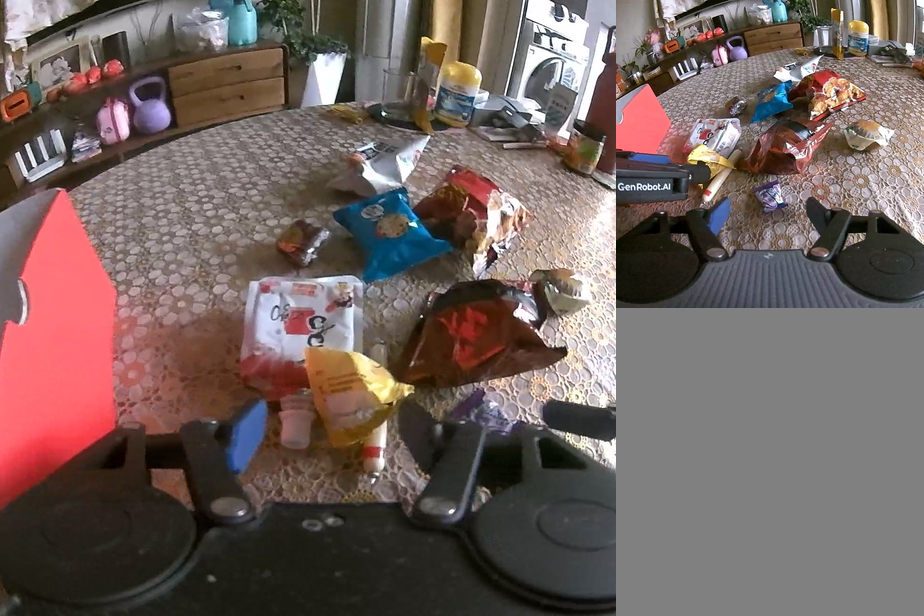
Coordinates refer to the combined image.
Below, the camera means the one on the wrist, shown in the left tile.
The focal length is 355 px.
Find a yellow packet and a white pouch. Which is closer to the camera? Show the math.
Yellow packet: at (347, 394), depth ~ 16.1 cm
White pouch: at (301, 327), depth ~ 20.3 cm
Depths: 16.1 < 20.3
Closer to the camera: yellow packet
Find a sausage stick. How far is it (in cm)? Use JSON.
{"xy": [375, 451], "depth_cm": 17.8}
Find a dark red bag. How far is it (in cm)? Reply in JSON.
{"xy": [476, 335], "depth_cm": 19.1}
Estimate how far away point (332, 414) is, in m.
0.166
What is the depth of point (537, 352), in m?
0.169
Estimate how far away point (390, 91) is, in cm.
45.8
